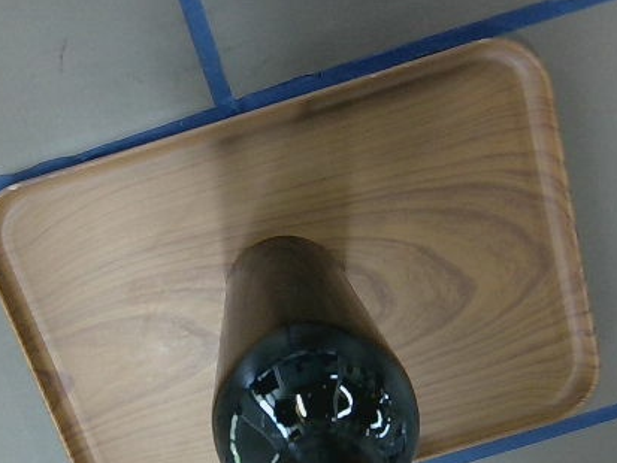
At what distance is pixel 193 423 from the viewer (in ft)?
1.31

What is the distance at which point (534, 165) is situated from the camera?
15.24 inches

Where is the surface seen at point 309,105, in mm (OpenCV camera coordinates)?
(1, -66, 367)

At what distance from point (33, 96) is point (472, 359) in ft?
0.93

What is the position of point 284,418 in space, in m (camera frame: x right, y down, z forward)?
(-0.008, 0.059, 0.215)

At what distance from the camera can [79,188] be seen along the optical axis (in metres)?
0.36

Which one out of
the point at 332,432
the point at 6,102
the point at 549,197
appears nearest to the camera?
the point at 332,432

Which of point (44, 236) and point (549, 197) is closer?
point (44, 236)

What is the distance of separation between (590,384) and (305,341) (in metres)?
0.25

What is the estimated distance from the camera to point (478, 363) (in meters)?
0.41

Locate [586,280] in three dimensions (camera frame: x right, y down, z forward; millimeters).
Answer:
(160, 28, 409)

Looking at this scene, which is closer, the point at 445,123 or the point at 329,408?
the point at 329,408

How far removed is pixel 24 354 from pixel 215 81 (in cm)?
18.3

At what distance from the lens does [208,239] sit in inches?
14.82

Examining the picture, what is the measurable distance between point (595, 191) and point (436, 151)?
0.311ft

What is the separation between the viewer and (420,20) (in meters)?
0.36

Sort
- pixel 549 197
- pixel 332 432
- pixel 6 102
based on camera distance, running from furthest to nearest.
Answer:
pixel 549 197 → pixel 6 102 → pixel 332 432

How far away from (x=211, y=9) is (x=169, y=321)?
16.7cm

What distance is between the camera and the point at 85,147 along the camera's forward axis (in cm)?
36.0

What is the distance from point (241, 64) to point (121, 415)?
209mm

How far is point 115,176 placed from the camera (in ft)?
1.19

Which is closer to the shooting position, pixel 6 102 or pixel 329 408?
pixel 329 408

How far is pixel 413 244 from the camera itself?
389 millimetres
